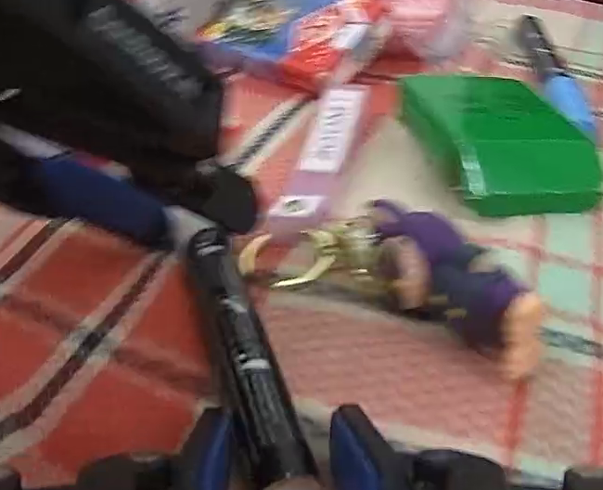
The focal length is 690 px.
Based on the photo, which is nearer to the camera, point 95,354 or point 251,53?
point 95,354

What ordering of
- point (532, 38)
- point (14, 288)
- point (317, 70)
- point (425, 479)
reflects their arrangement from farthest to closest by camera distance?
point (532, 38) > point (317, 70) > point (14, 288) > point (425, 479)

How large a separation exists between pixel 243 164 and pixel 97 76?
15.1cm

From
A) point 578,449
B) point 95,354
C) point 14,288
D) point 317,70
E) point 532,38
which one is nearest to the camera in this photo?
point 578,449

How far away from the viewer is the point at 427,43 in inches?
13.06

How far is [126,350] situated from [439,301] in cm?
8.8

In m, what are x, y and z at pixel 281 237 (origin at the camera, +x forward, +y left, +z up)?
(0.228, 0.007, 0.003)

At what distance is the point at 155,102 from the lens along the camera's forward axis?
12.8 centimetres

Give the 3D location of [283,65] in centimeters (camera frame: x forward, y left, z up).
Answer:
(31.7, 0.8, 8.4)

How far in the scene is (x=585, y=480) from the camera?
0.09 m

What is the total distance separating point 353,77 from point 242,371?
0.686 feet

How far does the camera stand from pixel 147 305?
204 millimetres

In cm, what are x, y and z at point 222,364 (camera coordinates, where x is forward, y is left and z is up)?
(16.6, 1.9, -2.9)

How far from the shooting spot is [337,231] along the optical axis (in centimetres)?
22.1

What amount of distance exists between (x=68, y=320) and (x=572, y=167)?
0.574 feet

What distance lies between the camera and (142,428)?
6.51 inches

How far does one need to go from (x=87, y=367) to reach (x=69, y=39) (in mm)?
103

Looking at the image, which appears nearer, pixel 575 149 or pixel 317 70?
pixel 575 149

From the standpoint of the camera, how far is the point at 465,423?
6.45 inches

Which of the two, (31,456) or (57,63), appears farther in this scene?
(31,456)

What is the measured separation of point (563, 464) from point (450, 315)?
0.05m

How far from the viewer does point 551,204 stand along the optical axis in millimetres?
229

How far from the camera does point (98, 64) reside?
116 mm
